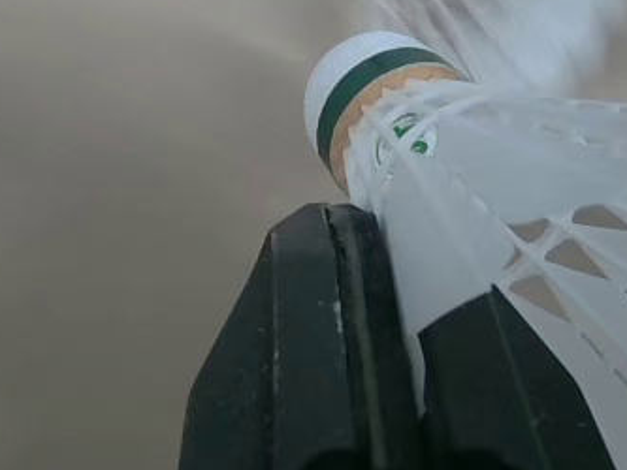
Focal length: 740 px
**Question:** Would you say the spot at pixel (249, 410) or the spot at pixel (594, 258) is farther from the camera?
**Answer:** the spot at pixel (594, 258)

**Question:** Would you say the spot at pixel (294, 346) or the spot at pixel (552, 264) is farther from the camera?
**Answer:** the spot at pixel (552, 264)

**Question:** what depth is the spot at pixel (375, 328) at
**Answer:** 6.9 centimetres

